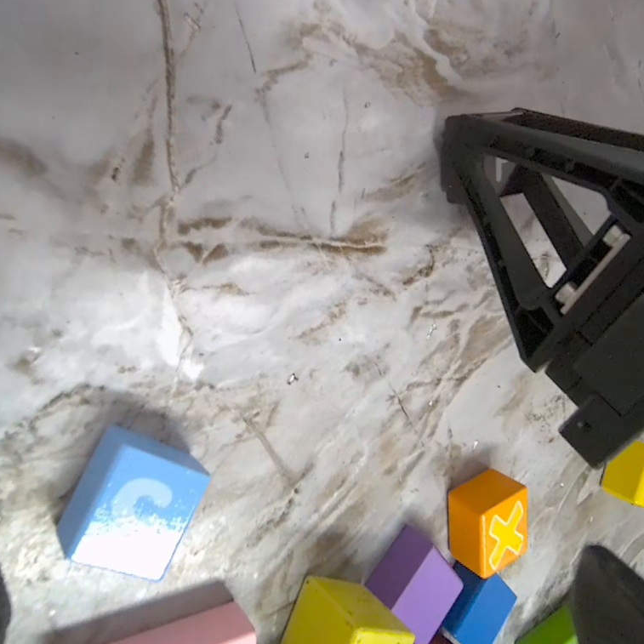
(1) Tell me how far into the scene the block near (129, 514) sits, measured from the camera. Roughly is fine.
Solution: around 15 centimetres
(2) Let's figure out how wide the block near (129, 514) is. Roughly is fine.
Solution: around 3 centimetres
